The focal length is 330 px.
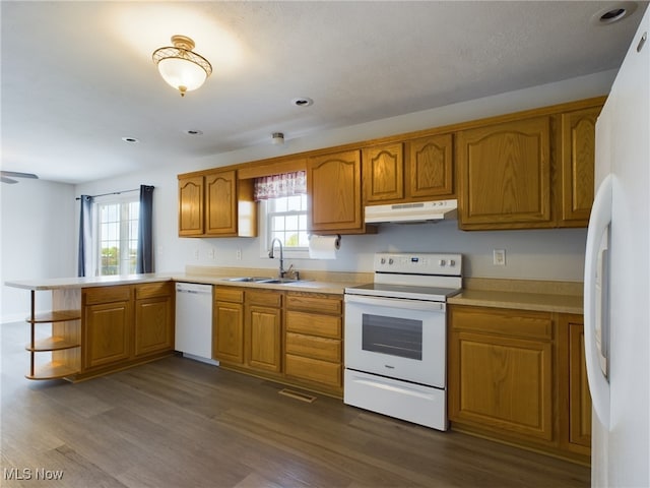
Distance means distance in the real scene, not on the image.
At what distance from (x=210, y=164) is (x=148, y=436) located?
317cm

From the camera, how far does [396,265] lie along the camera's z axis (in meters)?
2.88

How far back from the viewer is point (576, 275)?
7.45 feet

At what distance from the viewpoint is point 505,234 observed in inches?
99.3

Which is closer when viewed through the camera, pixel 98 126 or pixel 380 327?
pixel 380 327

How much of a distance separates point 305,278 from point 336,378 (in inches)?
44.8

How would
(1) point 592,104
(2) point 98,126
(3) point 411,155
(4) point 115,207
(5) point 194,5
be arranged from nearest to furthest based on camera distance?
1. (5) point 194,5
2. (1) point 592,104
3. (3) point 411,155
4. (2) point 98,126
5. (4) point 115,207

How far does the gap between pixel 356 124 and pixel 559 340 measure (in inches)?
94.3

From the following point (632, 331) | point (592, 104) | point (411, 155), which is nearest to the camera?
point (632, 331)

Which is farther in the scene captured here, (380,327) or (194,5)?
(380,327)

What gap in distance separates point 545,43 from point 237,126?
2.53 m

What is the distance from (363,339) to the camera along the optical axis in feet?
8.23

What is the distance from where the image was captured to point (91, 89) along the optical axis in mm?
2510

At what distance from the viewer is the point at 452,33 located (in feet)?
6.08

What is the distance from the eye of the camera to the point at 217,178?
3770mm

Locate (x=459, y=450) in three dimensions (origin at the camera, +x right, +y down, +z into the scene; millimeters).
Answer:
(816, 1253, 2023)

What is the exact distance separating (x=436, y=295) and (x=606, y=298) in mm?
1179

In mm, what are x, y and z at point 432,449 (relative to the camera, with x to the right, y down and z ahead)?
(651, 1249, 2027)

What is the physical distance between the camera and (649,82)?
685 millimetres

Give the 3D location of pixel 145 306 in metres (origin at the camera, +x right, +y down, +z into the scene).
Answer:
(-1.90, 0.66, 3.53)

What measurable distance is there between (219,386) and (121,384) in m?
0.89

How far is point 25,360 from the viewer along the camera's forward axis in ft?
11.7

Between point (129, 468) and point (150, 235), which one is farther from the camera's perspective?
point (150, 235)
